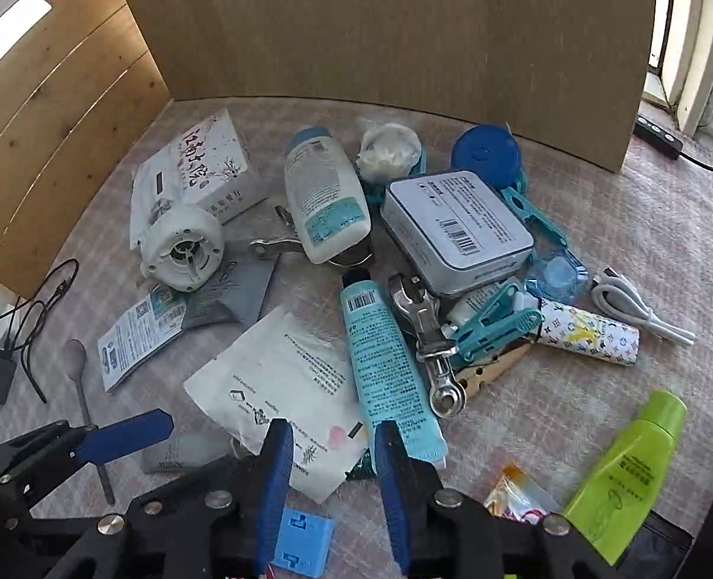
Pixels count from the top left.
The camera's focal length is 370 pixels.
Check: pixel (510, 530) nearer than 3 cm to camera?
a. Yes
b. No
b.
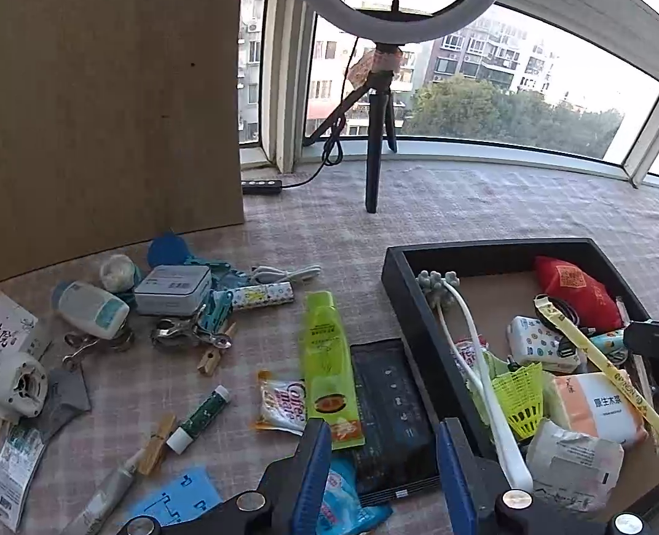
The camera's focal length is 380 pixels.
Check: pixel (288, 166) nearer than 110 cm to camera?
a. Yes
b. No
a.
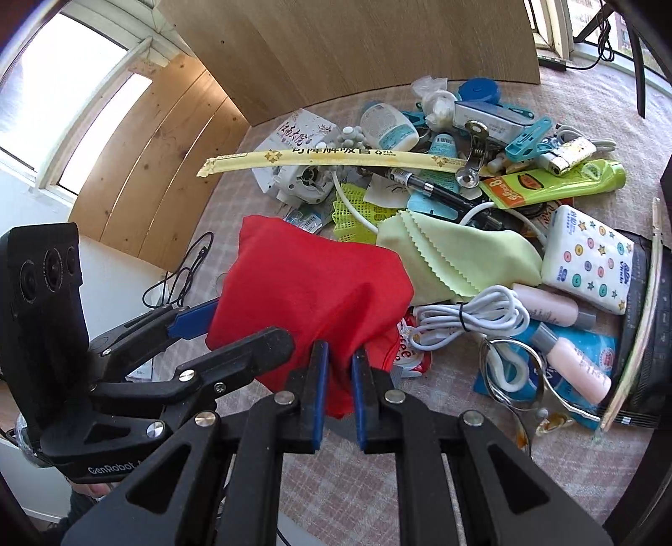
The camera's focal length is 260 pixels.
Check: pixel (492, 305) nearer than 20 cm to camera?
a. Yes
b. No
a.
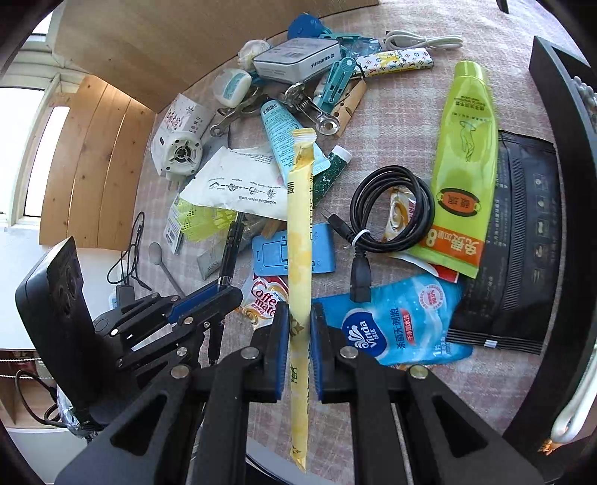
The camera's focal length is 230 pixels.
Check: pixel (414, 144) nearer than 11 cm to camera?
a. Yes
b. No
b.
